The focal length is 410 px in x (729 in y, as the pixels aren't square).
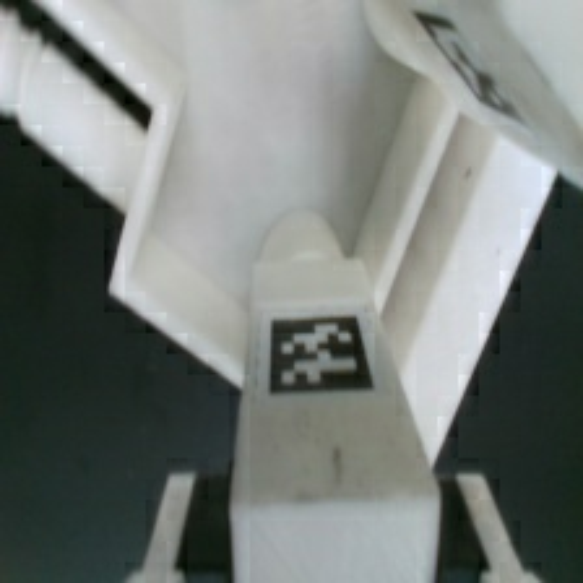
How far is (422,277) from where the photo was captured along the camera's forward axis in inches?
4.97

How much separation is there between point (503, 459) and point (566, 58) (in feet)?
0.485

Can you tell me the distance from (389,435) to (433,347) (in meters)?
0.064

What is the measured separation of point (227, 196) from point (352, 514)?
0.293 feet

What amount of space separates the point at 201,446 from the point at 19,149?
8.3 centimetres

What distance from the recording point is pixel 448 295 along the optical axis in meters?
0.123

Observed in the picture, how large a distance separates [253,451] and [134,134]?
7.8 cm

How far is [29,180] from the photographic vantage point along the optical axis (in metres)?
0.132

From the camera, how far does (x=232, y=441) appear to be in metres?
0.160

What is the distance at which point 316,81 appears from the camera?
0.132 m

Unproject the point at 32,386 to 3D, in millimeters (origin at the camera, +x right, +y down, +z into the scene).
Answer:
(-94, 20, 147)

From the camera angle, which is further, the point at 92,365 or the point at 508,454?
the point at 508,454

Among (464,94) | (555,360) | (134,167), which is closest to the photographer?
(464,94)

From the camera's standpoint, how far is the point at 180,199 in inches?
5.34

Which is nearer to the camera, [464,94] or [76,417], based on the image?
[464,94]

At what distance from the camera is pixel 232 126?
0.132m

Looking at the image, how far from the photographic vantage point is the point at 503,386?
0.545 feet

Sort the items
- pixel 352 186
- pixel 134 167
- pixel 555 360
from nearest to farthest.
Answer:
pixel 134 167 → pixel 352 186 → pixel 555 360

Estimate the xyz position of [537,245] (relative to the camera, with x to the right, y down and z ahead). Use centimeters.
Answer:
(9.0, -0.9, 15.4)

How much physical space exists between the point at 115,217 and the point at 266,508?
0.100m

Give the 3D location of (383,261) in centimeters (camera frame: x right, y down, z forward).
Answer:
(2.6, -0.4, 12.1)

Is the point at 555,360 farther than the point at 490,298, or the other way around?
the point at 555,360

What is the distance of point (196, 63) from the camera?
127mm
